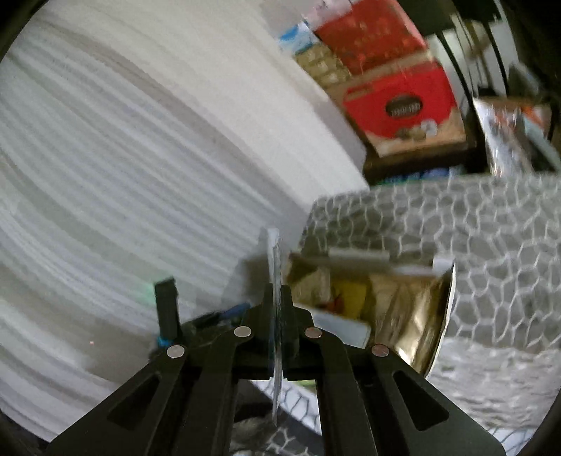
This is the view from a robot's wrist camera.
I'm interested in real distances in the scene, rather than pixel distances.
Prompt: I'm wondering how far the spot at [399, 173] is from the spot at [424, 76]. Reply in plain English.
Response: The estimated distance from the spot at [399, 173] to the spot at [424, 76] is 34.8 centimetres.

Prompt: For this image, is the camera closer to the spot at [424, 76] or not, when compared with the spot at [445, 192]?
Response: No.

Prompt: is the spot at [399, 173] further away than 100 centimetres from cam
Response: No.

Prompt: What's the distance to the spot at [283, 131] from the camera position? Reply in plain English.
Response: The spot at [283, 131] sits 46.2 centimetres from the camera.

